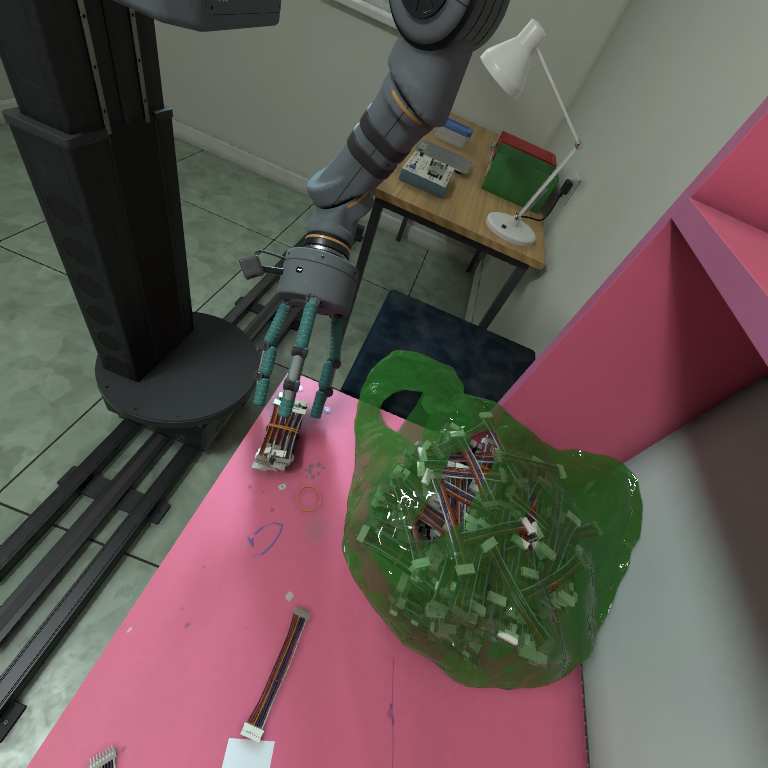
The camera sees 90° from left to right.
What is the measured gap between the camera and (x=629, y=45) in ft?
4.306

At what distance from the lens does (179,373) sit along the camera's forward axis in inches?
43.50

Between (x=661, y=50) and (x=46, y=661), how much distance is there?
6.972ft

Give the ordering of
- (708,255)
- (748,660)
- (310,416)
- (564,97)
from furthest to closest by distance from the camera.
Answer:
(564,97), (310,416), (748,660), (708,255)

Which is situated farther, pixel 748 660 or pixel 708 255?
pixel 748 660

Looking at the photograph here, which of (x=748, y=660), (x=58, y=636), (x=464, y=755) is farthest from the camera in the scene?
(x=58, y=636)

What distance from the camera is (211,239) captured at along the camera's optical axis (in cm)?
192.5

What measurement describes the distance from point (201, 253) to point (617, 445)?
192.8 centimetres

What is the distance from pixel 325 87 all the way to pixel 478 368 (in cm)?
213.5

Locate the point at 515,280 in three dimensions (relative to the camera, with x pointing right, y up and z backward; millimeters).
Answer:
(430, 338, -1240)

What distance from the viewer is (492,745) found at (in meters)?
0.375

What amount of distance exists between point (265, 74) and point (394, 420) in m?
2.426

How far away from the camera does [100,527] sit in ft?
3.365

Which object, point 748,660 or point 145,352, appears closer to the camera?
point 748,660

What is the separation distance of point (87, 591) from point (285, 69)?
2496 mm

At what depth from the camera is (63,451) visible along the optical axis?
1115mm

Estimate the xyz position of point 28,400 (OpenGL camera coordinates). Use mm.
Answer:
(-1102, -51, -1176)

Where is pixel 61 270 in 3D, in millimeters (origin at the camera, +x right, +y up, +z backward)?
(-1296, 456, -1525)

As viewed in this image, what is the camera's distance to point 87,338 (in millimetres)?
1369

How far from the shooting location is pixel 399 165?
4.249 feet

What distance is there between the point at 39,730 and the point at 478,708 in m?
0.969

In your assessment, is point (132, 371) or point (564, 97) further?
point (564, 97)

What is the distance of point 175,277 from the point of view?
1.012 meters
